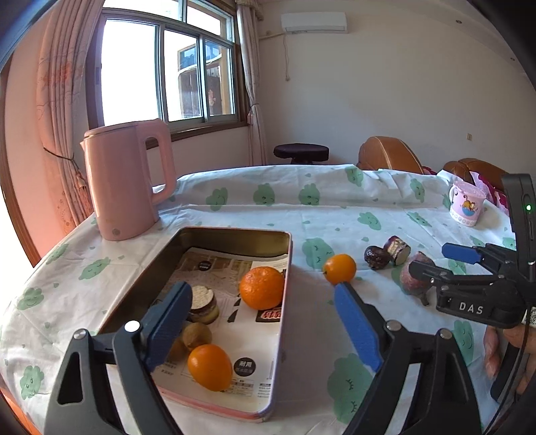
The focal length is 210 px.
1. How about the tangerine @ (261, 287), does it exceed 90 millimeters across? Return a boolean.
False
